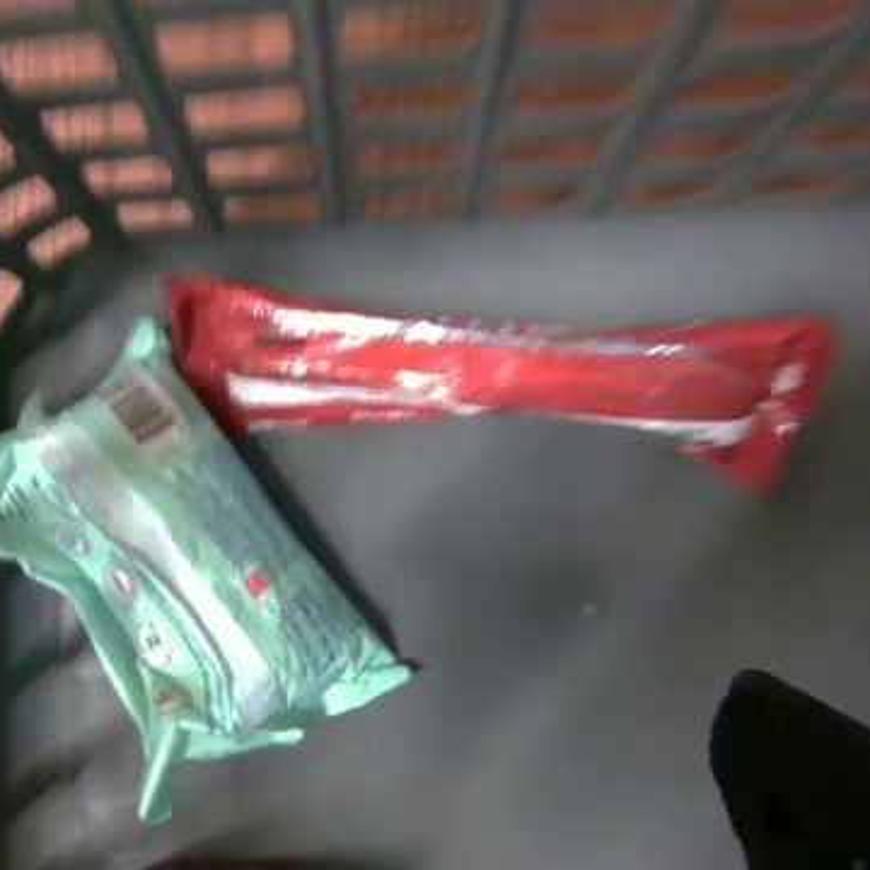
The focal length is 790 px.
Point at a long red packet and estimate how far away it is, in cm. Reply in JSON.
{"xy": [291, 361], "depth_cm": 22.5}
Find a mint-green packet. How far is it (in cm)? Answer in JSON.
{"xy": [109, 496], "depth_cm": 20.2}
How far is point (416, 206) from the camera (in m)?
0.221
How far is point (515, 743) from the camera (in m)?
0.228
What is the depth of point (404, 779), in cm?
23.0
